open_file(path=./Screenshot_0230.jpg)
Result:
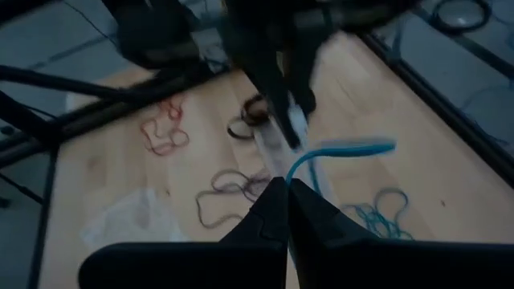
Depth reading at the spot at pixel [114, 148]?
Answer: I'd say 55.4 cm.
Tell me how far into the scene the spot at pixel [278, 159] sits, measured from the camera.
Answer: Looks like 45.4 cm.
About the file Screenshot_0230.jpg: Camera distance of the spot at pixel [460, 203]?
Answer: Approximately 35.4 cm.
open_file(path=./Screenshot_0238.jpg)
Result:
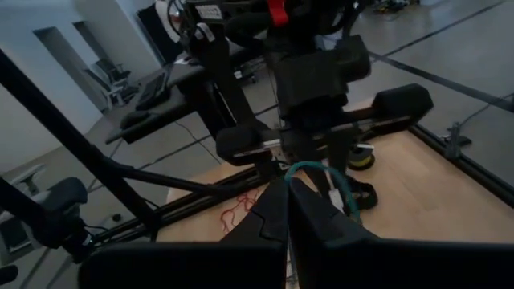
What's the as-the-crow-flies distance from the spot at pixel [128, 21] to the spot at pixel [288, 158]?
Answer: Roughly 581.8 cm in a straight line.
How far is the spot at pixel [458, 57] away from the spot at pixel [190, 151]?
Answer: Somewhere around 259.2 cm.
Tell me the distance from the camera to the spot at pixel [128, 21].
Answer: That's 492.1 cm.
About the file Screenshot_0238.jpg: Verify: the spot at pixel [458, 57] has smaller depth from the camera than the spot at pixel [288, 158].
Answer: no
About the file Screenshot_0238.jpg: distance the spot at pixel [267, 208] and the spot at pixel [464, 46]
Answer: Around 295.3 cm, point to point.
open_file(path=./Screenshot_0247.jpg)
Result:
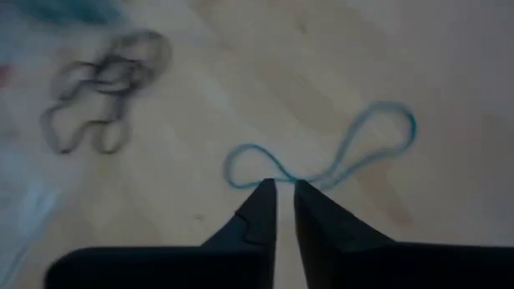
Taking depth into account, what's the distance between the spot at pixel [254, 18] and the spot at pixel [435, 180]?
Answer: Roughly 18.7 cm.
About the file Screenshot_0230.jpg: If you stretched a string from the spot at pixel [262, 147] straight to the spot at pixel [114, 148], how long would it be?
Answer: Roughly 32.5 cm.
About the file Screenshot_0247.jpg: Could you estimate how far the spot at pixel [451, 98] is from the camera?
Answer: Maybe 17.2 cm.
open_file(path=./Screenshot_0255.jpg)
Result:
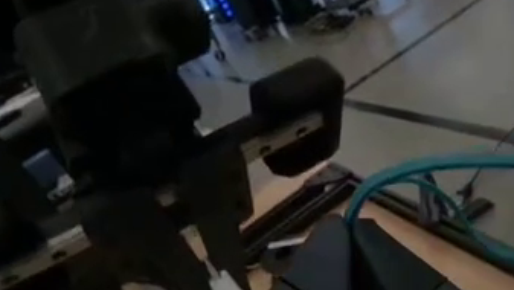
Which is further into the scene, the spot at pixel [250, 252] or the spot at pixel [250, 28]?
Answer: The spot at pixel [250, 28] is further.
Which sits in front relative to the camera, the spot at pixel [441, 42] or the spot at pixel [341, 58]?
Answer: The spot at pixel [441, 42] is the nearer one.
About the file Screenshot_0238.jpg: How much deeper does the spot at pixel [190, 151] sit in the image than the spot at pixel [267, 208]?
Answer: 263.8 cm behind.
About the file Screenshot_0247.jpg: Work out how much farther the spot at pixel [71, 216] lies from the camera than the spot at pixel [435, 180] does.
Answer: My estimate is 11.1 cm.
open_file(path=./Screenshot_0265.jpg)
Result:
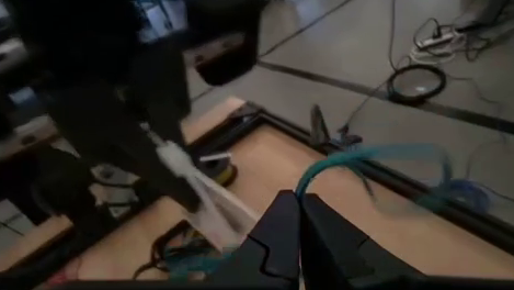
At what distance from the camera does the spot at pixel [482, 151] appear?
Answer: I'd say 137.8 cm.
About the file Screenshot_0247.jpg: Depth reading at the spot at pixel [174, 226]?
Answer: 23.2 cm, roughly.
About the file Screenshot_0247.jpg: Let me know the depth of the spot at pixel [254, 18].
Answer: I'd say 23.5 cm.
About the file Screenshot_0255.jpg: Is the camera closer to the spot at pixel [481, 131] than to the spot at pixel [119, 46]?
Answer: no
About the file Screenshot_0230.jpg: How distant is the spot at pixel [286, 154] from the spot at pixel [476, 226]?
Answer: Just about 28.0 cm.
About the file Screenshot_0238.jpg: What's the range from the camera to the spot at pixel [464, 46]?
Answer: 224.9 cm.
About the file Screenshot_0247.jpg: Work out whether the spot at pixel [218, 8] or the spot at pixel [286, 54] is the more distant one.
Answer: That would be the spot at pixel [218, 8].
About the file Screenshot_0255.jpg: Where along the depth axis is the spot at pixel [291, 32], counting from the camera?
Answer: Roughly 480.1 cm.
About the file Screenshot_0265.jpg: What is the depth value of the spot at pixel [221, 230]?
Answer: Roughly 15.9 cm.
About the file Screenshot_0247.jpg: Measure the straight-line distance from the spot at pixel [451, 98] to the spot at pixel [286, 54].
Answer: Around 12.0 cm, point to point.
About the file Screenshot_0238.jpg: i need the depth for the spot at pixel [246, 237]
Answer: About 6.0 cm.
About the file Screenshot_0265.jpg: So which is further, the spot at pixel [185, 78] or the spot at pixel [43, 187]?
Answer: The spot at pixel [43, 187].
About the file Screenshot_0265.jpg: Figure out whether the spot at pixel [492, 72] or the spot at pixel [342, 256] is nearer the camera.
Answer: Going with the spot at pixel [342, 256].
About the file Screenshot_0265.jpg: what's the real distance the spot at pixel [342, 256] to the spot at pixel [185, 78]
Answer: 15.2 cm
